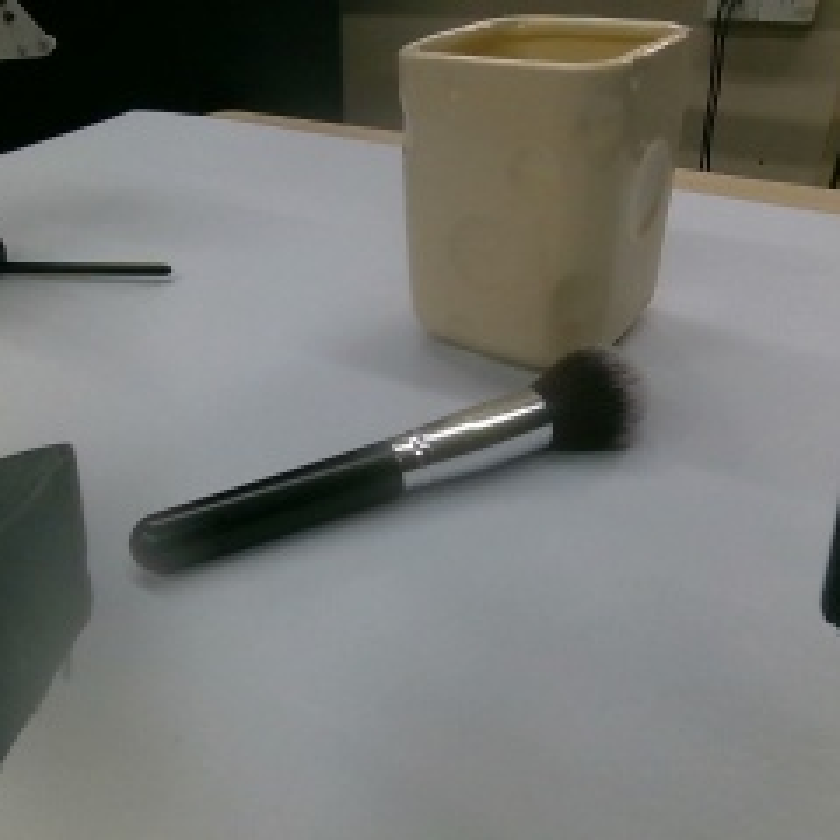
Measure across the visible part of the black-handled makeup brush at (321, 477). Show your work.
Physical size ≈ 15.3 cm
Edges: (136, 529), (631, 390)
Apparent size = √((631 − 136)² + (529 − 390)²) = 514 px
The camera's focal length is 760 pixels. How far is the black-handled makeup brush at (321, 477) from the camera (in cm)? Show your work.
Depth = focal length × physical size / apparent size = 760 × 15.3 / 514 = 22.6 cm
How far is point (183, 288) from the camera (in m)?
0.37
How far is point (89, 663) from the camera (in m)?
0.19
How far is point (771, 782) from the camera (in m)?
0.15
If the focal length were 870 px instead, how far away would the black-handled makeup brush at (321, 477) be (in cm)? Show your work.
Depth = focal length × physical size / apparent size = 870 × 15.3 / 514 = 25.9 cm
